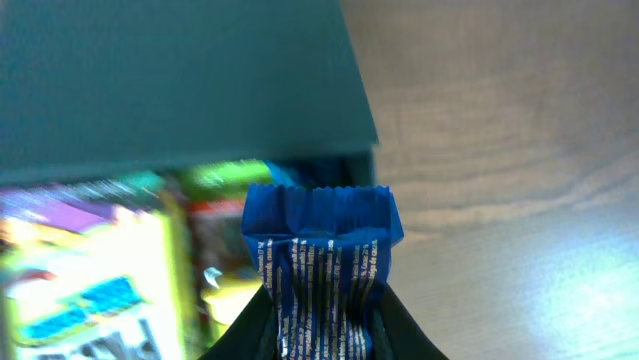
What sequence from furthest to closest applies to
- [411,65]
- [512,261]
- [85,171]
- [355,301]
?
[512,261] → [411,65] → [85,171] → [355,301]

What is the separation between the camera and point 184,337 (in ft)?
0.54

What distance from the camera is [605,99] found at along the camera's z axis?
1.006 ft

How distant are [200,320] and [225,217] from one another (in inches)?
2.60

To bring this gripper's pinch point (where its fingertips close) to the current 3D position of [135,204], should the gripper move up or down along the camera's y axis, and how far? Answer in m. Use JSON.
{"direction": "up", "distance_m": 0.022}

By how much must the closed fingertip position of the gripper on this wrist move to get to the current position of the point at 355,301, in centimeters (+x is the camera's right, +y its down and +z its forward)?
(0.9, -0.7, -2.3)

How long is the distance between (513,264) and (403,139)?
0.16 metres

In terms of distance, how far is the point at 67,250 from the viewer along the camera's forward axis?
153 millimetres

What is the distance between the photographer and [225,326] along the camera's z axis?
17.3 cm

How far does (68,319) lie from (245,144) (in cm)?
11.9

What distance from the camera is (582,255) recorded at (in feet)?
1.03

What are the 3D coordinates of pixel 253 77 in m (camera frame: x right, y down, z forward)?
(-0.039, -0.059, 0.185)

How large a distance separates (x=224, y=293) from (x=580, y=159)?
336mm

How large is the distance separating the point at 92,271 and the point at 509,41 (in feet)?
1.14

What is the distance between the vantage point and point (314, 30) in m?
0.20

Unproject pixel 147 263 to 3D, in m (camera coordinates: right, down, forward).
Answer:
(-0.086, 0.041, 0.158)

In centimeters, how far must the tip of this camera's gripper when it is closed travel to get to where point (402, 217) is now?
19.0

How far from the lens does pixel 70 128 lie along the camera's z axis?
15.8cm

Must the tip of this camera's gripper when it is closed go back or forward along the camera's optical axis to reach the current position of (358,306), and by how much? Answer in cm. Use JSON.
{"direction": "back", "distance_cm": 2.2}

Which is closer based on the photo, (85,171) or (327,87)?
(85,171)

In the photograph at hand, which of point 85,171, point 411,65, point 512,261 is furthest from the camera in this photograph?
point 512,261

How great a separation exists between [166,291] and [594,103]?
1.271ft

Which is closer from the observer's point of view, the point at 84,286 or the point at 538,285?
the point at 84,286

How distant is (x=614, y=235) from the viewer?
1.049 feet

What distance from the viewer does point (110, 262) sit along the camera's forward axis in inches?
6.13

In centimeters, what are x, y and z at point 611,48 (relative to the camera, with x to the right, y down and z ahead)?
(27.4, -12.5, 30.4)

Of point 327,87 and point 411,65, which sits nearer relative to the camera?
point 327,87
